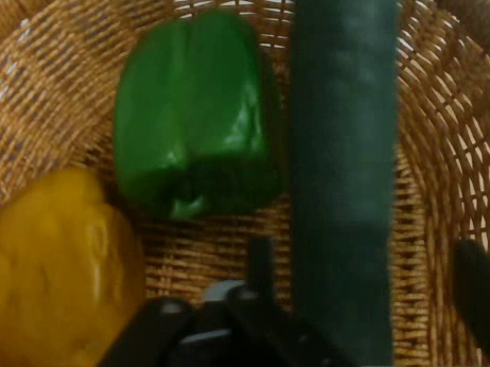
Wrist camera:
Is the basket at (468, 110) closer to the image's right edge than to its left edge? yes
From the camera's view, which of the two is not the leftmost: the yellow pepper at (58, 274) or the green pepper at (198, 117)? the green pepper
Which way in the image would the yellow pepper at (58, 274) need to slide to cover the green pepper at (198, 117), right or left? right
